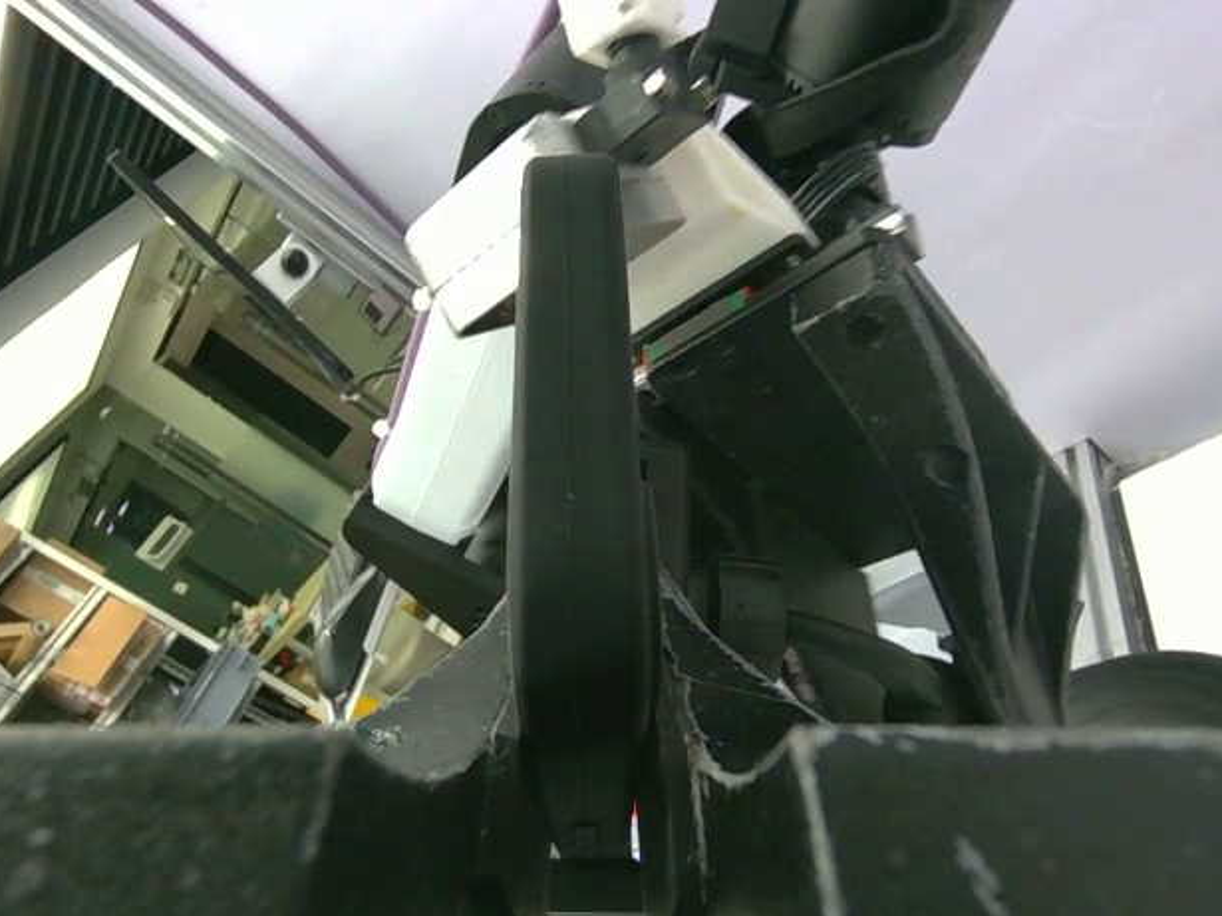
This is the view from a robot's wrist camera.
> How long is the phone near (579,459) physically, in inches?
Approximately 3.4in.
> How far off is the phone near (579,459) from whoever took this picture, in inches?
Around 3.6in.
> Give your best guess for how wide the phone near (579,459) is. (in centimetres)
Just about 1.4cm.
